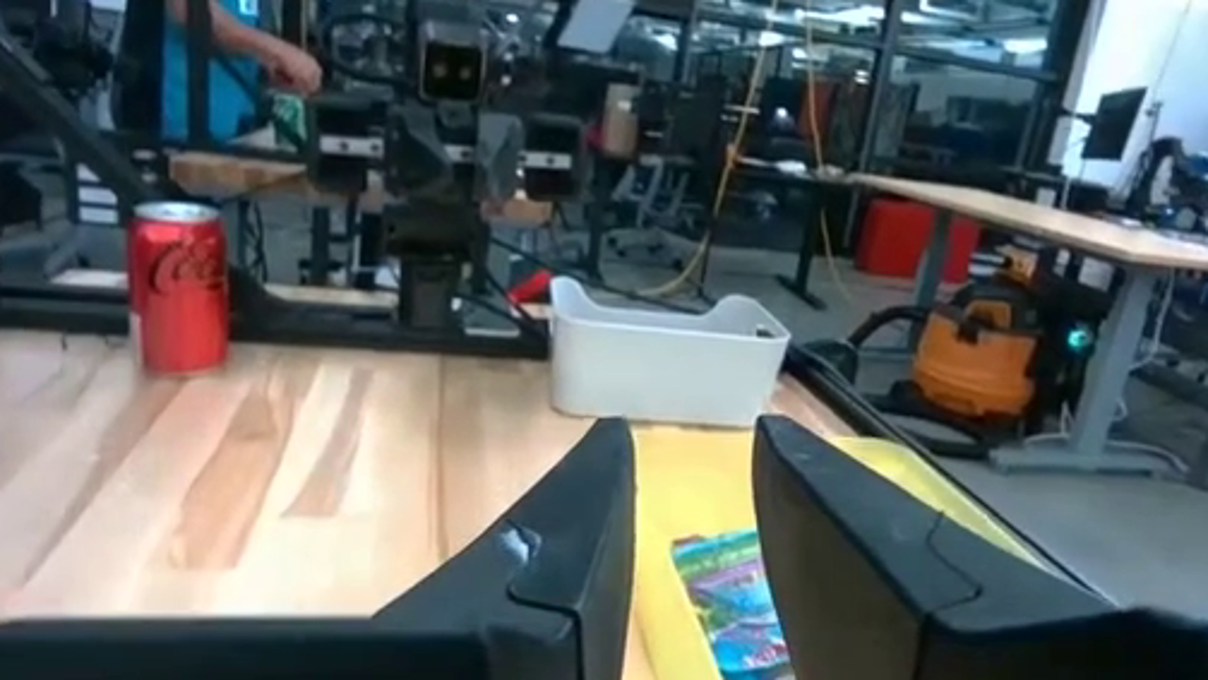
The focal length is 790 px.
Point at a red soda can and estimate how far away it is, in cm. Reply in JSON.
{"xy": [178, 282], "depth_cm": 55.5}
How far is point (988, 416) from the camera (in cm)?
303.5
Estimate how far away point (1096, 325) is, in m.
2.922
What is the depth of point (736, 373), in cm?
62.1
